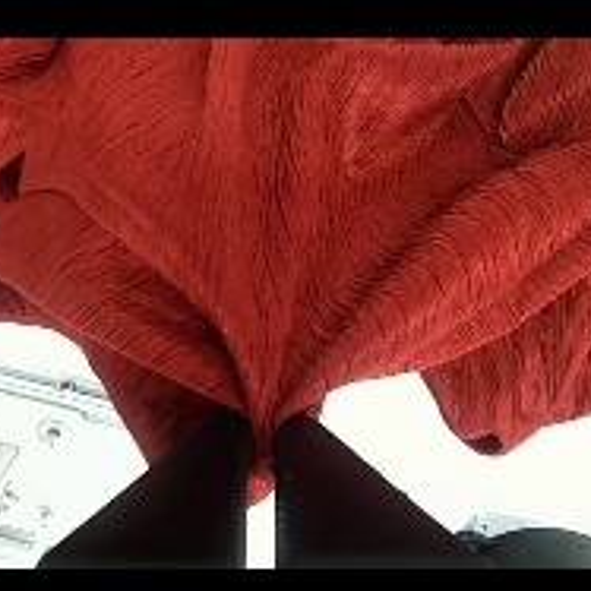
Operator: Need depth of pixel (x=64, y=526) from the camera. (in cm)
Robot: 44.3
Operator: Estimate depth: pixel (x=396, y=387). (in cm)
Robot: 38.1
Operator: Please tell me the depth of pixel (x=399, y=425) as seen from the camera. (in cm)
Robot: 39.1
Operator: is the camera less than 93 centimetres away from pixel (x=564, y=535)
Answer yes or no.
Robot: Yes.
